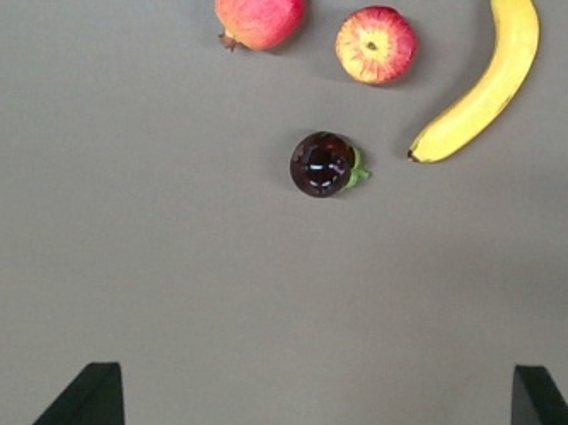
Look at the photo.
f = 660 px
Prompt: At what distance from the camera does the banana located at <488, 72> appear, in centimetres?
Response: It's about 60 centimetres away.

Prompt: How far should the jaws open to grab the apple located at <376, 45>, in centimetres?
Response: Somewhere near 7 centimetres.

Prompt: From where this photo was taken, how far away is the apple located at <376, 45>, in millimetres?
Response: That's 574 millimetres.

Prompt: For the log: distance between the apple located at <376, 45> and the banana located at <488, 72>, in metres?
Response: Somewhere around 0.11 metres.

